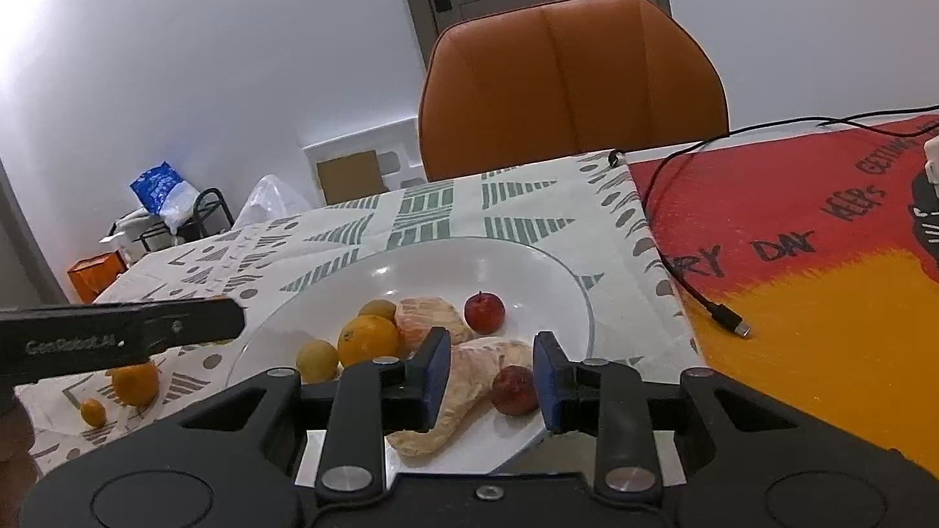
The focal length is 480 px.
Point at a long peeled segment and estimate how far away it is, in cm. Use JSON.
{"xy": [476, 380], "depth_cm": 23.3}
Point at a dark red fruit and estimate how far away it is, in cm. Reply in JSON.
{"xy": [513, 390], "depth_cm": 21.4}
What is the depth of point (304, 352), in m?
0.268
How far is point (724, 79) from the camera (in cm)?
125.0
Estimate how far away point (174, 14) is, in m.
1.498
